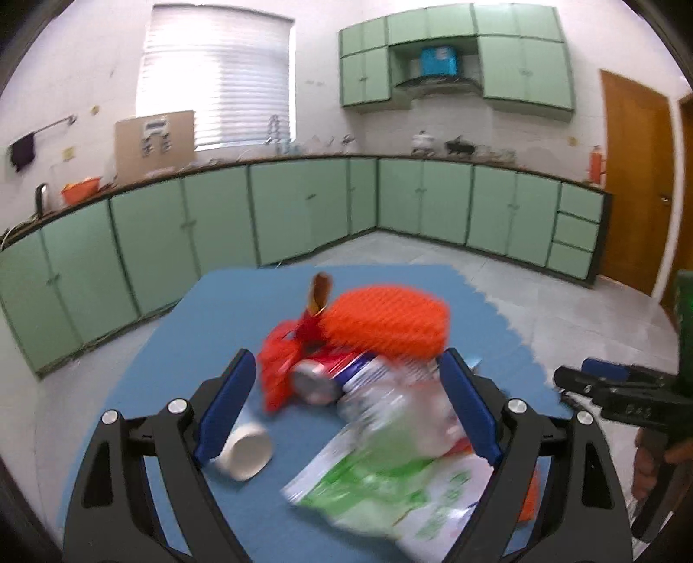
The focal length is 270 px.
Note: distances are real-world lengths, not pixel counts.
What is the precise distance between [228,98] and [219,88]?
0.394ft

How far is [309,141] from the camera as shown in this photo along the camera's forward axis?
2309 millimetres

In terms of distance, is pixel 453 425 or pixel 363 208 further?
pixel 363 208

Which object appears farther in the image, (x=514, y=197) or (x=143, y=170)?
(x=514, y=197)

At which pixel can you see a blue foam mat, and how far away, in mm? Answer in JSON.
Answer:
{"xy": [182, 347], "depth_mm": 320}

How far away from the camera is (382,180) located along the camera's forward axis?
241.2 cm

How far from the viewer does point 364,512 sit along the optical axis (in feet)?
0.427

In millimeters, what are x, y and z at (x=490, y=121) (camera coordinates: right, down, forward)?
(1359, -1558, 1937)

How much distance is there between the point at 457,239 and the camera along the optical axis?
2.136 meters

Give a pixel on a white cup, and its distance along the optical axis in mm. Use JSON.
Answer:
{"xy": [247, 451], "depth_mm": 169}

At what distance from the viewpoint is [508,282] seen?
1.596m

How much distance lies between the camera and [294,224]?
1855 mm

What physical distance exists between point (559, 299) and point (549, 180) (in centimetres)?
85.6

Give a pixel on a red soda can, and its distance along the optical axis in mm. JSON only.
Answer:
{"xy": [321, 379], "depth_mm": 222}

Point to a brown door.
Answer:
[637,182]

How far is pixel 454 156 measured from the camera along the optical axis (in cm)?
209.0

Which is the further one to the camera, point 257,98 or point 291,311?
point 257,98

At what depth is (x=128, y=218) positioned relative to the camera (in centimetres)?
98.4

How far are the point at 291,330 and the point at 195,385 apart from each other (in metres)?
0.138

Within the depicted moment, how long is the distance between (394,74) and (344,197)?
4.737 ft

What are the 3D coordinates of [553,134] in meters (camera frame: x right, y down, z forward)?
(1.850, -1.357, 1.567)

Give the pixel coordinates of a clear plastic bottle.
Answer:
(399,407)
